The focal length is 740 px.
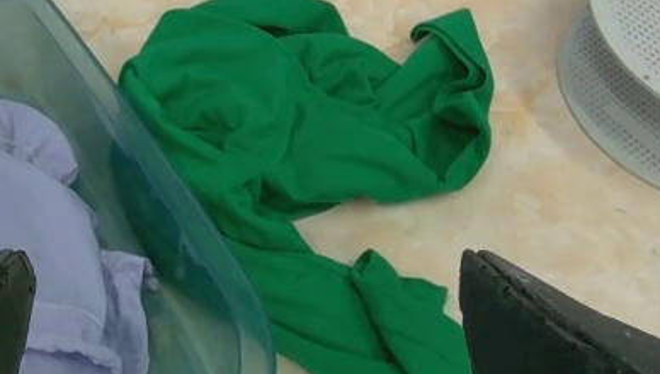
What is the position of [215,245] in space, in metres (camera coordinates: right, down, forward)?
(-0.054, 0.027, 0.338)

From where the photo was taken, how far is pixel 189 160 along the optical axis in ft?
1.226

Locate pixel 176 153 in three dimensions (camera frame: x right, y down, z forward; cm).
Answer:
(-8.0, -1.7, 37.5)

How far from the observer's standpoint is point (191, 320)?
39.8 centimetres

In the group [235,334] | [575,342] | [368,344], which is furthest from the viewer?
[368,344]

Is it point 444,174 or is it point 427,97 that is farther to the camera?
point 427,97

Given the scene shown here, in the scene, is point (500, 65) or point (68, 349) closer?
point (68, 349)

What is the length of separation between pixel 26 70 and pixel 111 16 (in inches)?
4.18

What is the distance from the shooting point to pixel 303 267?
397mm

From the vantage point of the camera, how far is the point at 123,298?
0.378 metres

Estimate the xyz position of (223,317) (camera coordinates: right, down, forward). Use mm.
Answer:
(-49, 60, 336)

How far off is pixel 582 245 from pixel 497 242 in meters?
0.049

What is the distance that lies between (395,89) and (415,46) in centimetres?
6.7

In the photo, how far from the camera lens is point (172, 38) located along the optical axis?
43.3 cm

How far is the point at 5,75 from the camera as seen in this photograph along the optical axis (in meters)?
0.456

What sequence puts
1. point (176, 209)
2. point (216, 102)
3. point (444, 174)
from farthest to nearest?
1. point (444, 174)
2. point (216, 102)
3. point (176, 209)

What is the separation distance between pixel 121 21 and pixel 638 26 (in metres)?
0.345

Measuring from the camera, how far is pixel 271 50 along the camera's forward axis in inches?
17.25

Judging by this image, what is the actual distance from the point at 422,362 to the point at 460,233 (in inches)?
4.15

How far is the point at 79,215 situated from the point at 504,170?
25.9 cm

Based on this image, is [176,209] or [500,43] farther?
[500,43]

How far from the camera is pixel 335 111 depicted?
0.430 m

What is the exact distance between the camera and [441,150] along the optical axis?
457 millimetres
